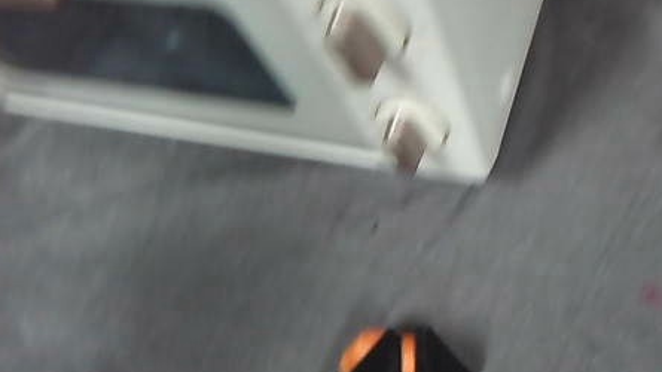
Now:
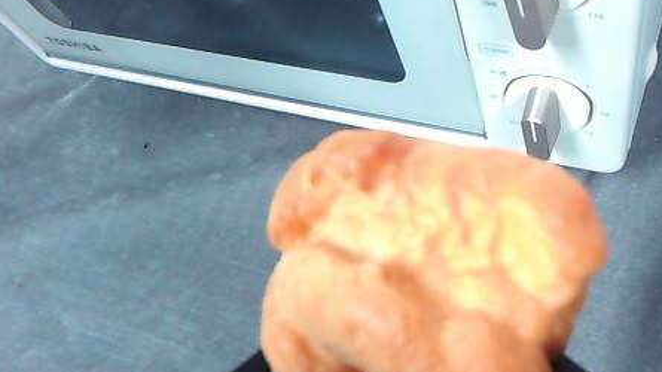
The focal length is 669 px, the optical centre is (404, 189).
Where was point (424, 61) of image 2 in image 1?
[309, 90]
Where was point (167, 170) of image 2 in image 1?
[112, 192]
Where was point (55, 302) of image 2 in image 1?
[13, 313]
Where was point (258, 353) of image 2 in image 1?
on the gripper
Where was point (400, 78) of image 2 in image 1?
[296, 104]
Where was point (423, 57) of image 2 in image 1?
[307, 87]
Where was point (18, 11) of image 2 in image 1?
out of view
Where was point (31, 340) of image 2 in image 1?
out of view
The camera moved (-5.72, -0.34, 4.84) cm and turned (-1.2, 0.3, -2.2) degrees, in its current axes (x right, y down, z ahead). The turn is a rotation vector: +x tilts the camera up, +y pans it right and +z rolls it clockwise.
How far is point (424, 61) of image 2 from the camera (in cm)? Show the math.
In image 1: (309, 90)
Lens distortion: small
With the camera's turn undone = (309, 90) rotated by (1.2, -0.3, 2.2) degrees = (309, 72)
Disparity in x = 309 - 424 = -115 px
Pixels from centre = 309 - 404 = -95 px
Depth = (focal length · move right - pixels from centre · move ahead) / disparity = (669 · (-5.72) - (-95) · 4.84) / (-115) = (-3826.68 - (-459.8)) / (-115) = -3366.88 / (-115) = 29.3 cm
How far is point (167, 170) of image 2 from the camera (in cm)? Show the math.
In image 1: (112, 192)
Lens distortion: small
With the camera's turn undone = (112, 192) rotated by (1.2, -0.3, 2.2) degrees = (108, 167)
Disparity in x = 108 - 167 = -59 px
Pixels from centre = 108 - 404 = -296 px
Depth = (focal length · move right - pixels from centre · move ahead) / disparity = (669 · (-5.72) - (-296) · 4.84) / (-59) = (-3826.68 - (-1432.64)) / (-59) = -2394.04 / (-59) = 40.6 cm
